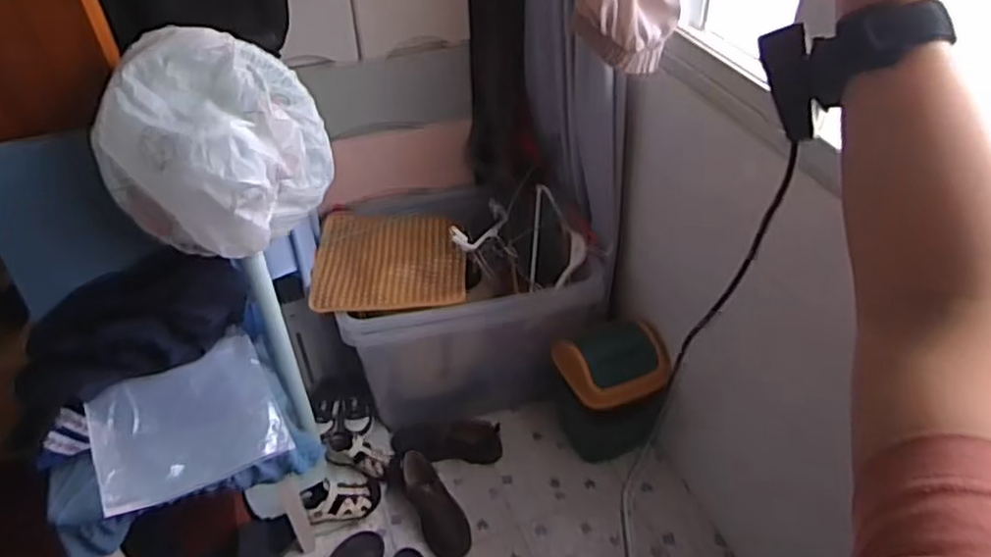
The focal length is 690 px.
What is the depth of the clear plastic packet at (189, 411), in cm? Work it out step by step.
Edges: (92, 461), (278, 380)
True size ≈ 40.8 cm
Apparent size = √((278 − 92)² + (461 − 380)²) = 203 px
Distance from the camera = focal length × true size ÷ apparent size = 690 × 40.8 ÷ 203 = 138.7 cm
